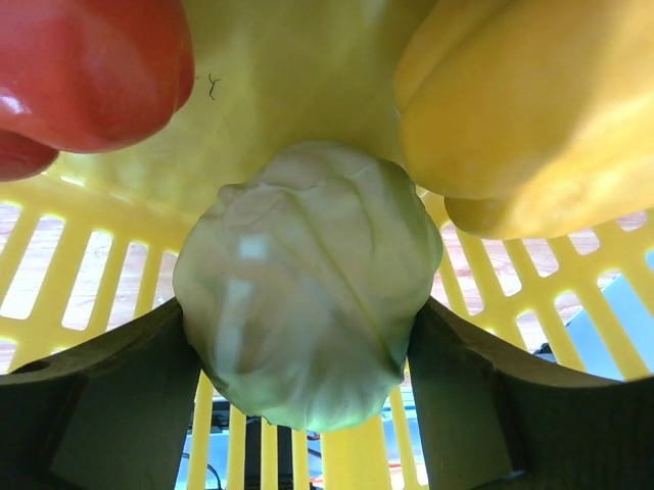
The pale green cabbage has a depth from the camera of 10.3cm.
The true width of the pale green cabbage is 7.0cm.
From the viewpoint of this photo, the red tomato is 7.0cm away.
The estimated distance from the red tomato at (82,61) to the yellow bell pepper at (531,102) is 8.3cm.
